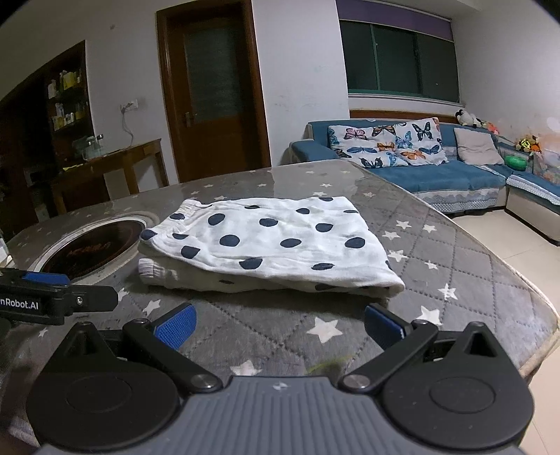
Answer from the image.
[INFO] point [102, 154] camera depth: 1750 millimetres.
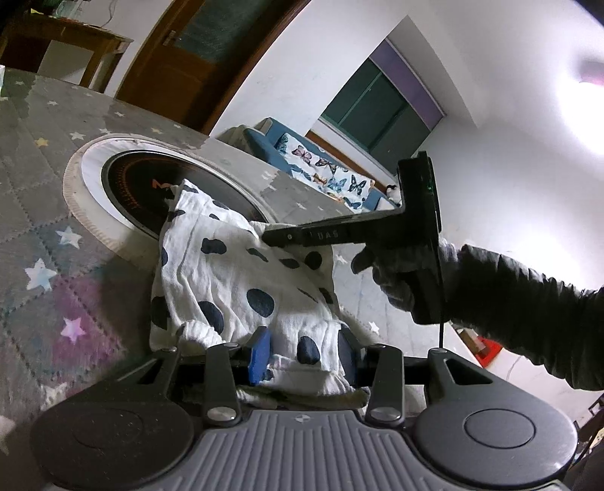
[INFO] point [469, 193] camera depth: 3001 millimetres.
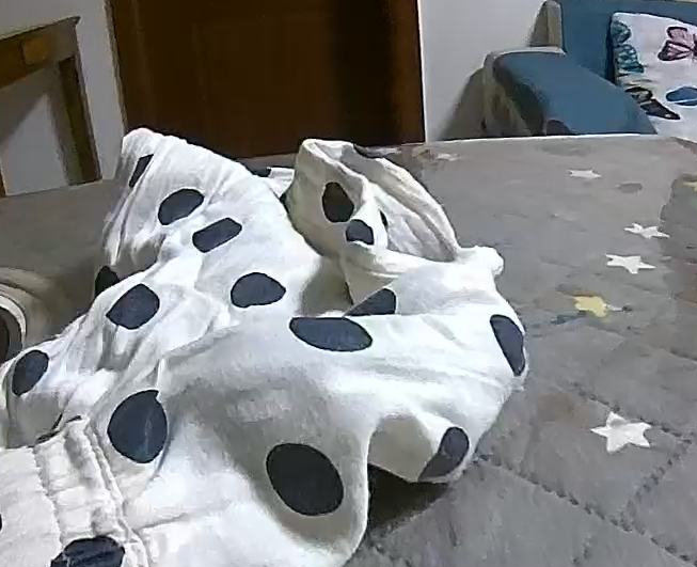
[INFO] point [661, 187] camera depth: 519 millimetres.
